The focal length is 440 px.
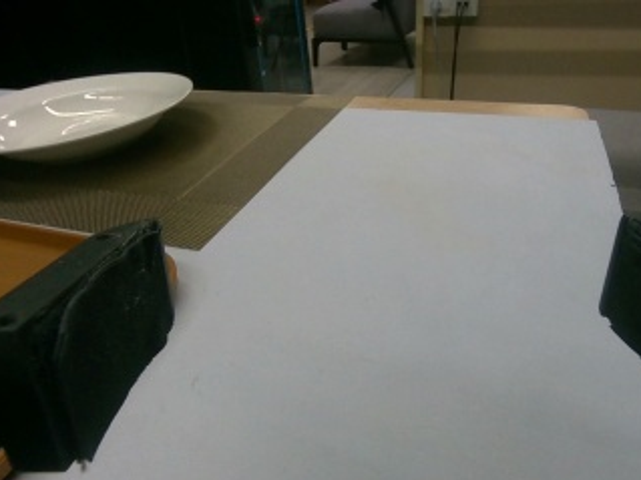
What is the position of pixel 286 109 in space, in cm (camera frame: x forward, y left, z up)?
(46.5, 3.5, 13.8)

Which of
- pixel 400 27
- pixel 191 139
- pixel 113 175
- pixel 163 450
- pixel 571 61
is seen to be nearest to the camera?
pixel 163 450

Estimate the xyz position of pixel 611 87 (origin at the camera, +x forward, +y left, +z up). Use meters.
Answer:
(1.271, -0.898, 0.471)

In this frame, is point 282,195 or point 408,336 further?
point 282,195

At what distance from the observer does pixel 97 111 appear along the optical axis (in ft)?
1.558

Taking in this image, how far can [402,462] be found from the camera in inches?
5.65

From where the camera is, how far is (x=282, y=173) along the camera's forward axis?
336 millimetres

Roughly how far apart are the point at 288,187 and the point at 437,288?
0.478 ft

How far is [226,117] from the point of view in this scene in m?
0.461

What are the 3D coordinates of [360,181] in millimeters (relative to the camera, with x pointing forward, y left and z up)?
(313, -29, 42)

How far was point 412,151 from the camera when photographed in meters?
0.347

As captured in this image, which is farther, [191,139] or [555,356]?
[191,139]

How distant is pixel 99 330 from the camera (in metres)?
0.070

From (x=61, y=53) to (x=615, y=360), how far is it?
156.2 centimetres

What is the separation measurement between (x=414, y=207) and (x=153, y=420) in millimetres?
185

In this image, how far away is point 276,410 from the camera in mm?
168

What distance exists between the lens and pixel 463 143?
350 mm

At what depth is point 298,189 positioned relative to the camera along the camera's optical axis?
1.027ft

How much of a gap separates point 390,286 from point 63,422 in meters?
0.170

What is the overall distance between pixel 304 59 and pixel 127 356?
219.7 centimetres

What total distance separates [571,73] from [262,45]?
1.080 m

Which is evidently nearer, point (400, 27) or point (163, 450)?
point (163, 450)

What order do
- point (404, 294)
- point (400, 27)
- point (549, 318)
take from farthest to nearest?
point (400, 27)
point (404, 294)
point (549, 318)
